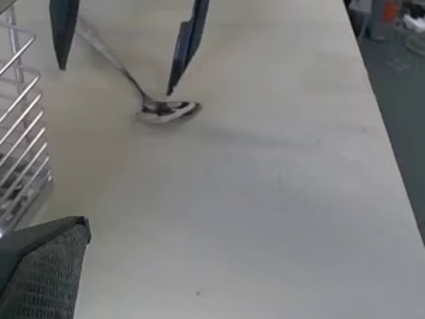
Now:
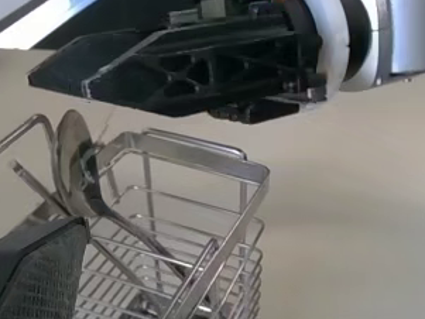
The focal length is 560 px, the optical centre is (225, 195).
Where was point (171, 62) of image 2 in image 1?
out of view
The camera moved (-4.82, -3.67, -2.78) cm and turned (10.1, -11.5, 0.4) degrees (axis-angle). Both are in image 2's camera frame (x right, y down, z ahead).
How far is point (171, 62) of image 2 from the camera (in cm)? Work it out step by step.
Match in image 1: out of view, so can't triangulate
Depth by eye ≈ 19.9 cm
